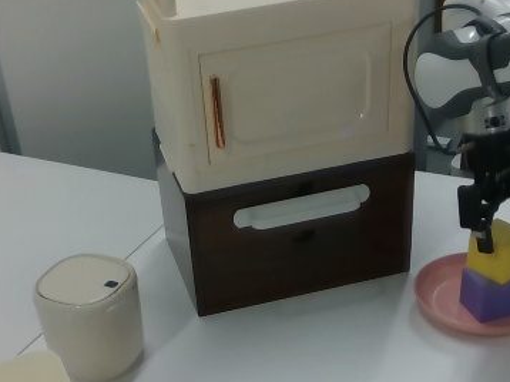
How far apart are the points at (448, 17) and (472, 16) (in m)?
0.03
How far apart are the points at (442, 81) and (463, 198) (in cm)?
21.7
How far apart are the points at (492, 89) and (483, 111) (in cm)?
18.8
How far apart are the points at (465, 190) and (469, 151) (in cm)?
5.4
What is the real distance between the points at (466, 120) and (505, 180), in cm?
10.8
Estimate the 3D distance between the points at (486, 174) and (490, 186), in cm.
1.7
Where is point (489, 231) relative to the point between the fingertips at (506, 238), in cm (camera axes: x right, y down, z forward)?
-3.8, -0.9, -4.5
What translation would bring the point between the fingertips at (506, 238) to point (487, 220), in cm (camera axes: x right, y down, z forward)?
-4.2, -2.4, -5.2
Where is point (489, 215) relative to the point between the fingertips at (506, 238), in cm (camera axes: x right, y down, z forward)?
-4.0, -3.0, -5.1
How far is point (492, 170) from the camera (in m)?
1.15
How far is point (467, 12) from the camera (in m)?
1.08
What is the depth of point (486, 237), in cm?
118.2
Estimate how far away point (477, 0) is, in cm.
107.0
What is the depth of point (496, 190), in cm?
117.2
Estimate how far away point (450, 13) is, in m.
1.10
